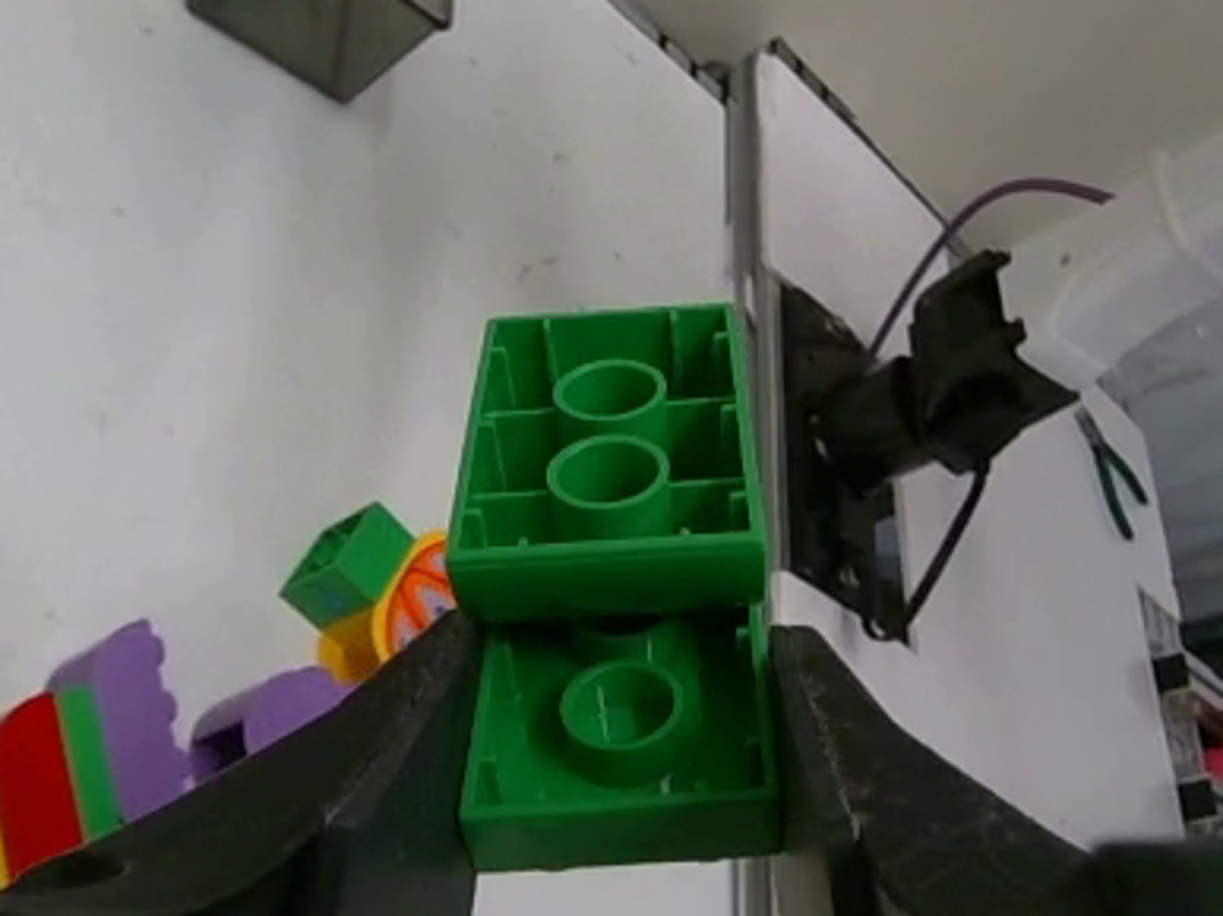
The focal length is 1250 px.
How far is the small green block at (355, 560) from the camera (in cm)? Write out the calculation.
Real span ~ 4.3 cm
Edge pixels: (304, 618), (393, 519)
Span in the image = sqrt((393 - 304)**2 + (618 - 519)**2) = 133 px
Depth = focal length * real span / span in the image = 1250 * 4.3 / 133 = 40.4 cm
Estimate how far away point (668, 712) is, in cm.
13.6
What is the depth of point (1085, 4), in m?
0.811
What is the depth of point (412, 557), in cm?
41.3
